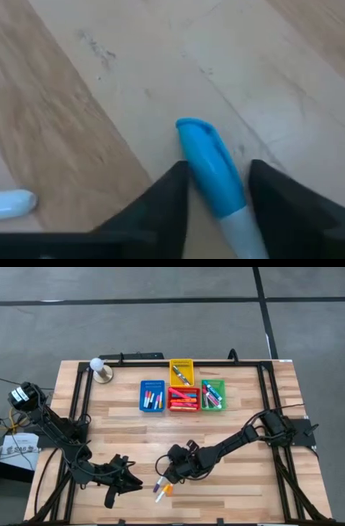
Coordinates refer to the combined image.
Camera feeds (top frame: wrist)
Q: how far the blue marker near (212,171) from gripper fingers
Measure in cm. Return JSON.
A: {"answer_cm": 2}
